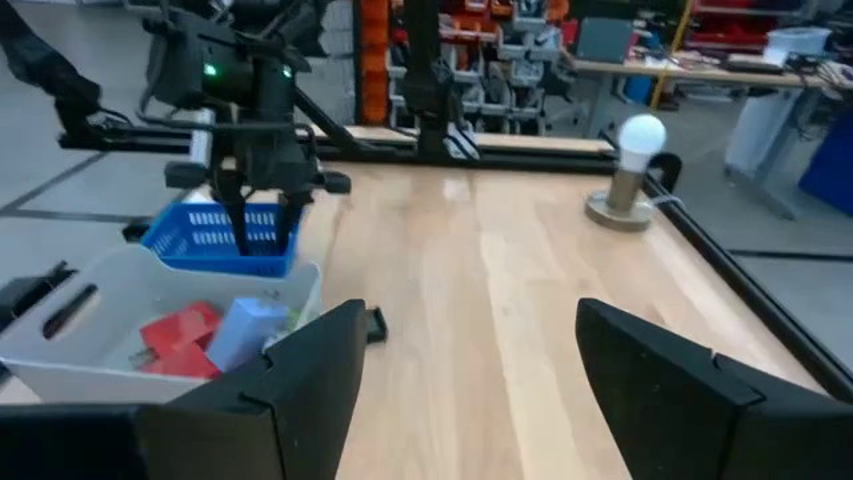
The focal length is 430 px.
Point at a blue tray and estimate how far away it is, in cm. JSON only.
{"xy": [188, 238], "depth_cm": 52.6}
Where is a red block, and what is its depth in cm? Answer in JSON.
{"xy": [188, 327], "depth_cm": 38.0}
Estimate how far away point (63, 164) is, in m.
2.544
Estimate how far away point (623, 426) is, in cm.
8.4
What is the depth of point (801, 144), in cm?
318.5
